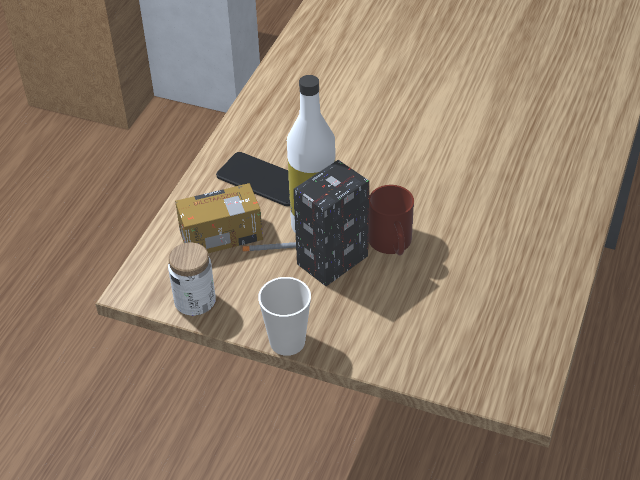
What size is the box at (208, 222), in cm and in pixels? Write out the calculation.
Physical span ≈ 13.2 cm
Edges: (180, 229), (260, 210)
Apparent span = √((260 − 180)² + (229 − 210)²) = 82 px
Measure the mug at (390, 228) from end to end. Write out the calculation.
Physical span ≈ 11.1 cm
Edges: (390, 253), (391, 185)
Apparent span = √((391 − 390)² + (253 − 185)²) = 68 px
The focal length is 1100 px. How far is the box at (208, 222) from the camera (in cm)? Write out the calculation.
Depth = focal length × physical span / apparent span = 1100 × 13.2 / 82 = 177.1 cm
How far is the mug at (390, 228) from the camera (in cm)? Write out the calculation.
Depth = focal length × physical span / apparent span = 1100 × 11.1 / 68 = 179.6 cm
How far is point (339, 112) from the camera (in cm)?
206.5
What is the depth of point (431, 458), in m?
2.44
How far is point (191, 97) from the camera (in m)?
3.29
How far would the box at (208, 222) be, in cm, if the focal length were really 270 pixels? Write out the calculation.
Depth = focal length × physical span / apparent span = 270 × 13.2 / 82 = 43.5 cm
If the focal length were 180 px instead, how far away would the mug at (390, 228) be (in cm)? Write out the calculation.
Depth = focal length × physical span / apparent span = 180 × 11.1 / 68 = 29.4 cm
